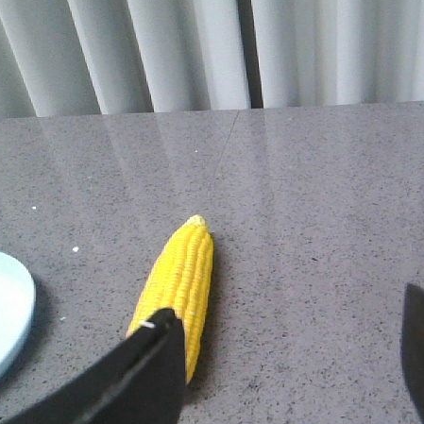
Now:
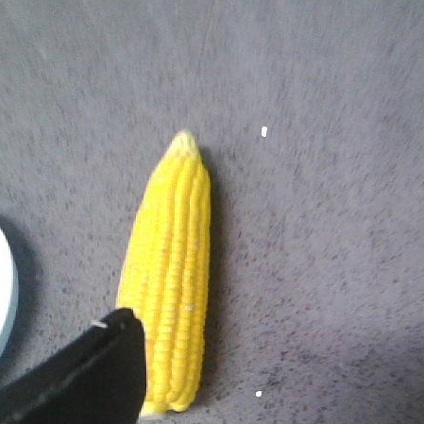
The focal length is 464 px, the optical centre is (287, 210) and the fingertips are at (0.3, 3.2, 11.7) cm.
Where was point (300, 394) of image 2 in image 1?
[274, 393]
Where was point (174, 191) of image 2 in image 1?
[187, 243]
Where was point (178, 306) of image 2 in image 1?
[184, 310]
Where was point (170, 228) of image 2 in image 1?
[183, 262]
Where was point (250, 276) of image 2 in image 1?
[239, 315]
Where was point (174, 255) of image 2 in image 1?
[184, 278]
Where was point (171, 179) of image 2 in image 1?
[186, 236]
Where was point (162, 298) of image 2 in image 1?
[173, 302]
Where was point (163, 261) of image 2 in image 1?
[176, 280]
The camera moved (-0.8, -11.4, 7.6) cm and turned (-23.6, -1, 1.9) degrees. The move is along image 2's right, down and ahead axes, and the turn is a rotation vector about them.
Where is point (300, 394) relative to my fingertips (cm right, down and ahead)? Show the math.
Match in image 1: (274, 393)
Lens distortion: small
Without the rotation = (274, 393) rotated by (23.6, 1, -1.9) degrees = (285, 193)
Shift in y = 193 - 394 = -201 px
Pixels from centre = 193 - 210 = -17 px
Depth = (focal length * move down - pixels from centre * move ahead) / shift = (464 * (-11.4) - (-17) * 7.6) / (-201) = (-5289.6 - (-129.2)) / (-201) = -5160.4 / (-201) = 25.7 cm
Right of the camera = (x - centre x) * depth / focal length = (300 - 287) * 25.7 / 464 = 0.7 cm
Down from the camera = (y - centre y) * depth / focal length = (394 - 210) * 25.7 / 464 = 10.2 cm
From the fingertips = (right, down, depth) - fingertips = (0.7, 10.2, 25.7) - (0.3, 3.2, 11.7) = (0.4, 7.0, 14.0) cm
Between the fingers? no
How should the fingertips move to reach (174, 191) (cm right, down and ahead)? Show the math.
Match in image 1: (187, 243)
Lens distortion: small
Without the rotation = (187, 243) rotated by (23.6, 1, -1.9) degrees = (188, 49)
Shift in y = 49 - 191 = -142 px
Pixels from centre = 49 - 210 = -161 px
Depth = (focal length * move down - pixels from centre * move ahead) / shift = (464 * (-11.4) - (-161) * 7.6) / (-142) = (-5289.6 - (-1223.6)) / (-142) = -4066 / (-142) = 28.6 cm
Right of the camera = (x - centre x) * depth / focal length = (174 - 287) * 28.6 / 464 = -7.0 cm
Down from the camera = (y - centre y) * depth / focal length = (191 - 210) * 28.6 / 464 = -1.2 cm
From the fingertips = (right, down, depth) - fingertips = (-7.0, -1.2, 28.6) - (0.3, 3.2, 11.7) = (-7.3, -4.4, 16.9) cm
Between the fingers? no
